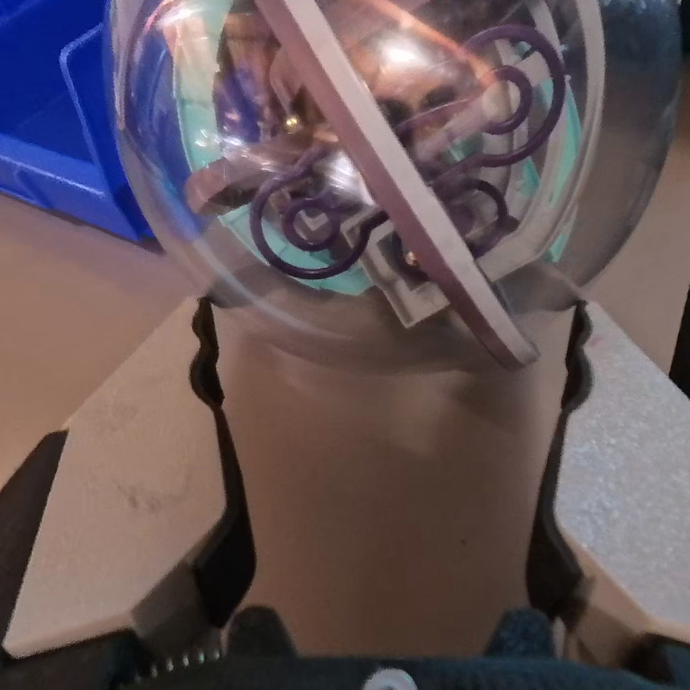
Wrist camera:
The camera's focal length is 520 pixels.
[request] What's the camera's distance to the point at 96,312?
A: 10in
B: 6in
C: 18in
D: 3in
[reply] A
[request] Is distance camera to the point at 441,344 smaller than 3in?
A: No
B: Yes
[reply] A
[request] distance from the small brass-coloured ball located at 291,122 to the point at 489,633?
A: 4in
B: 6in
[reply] B
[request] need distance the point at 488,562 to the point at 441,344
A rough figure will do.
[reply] 4in
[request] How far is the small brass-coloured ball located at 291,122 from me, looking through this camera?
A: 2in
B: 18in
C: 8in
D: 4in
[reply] D
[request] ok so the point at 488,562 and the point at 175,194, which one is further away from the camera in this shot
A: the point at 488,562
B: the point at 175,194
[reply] A
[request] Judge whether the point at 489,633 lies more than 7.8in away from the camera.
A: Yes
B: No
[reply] B
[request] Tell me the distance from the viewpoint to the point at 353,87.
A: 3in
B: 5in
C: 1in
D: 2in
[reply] A
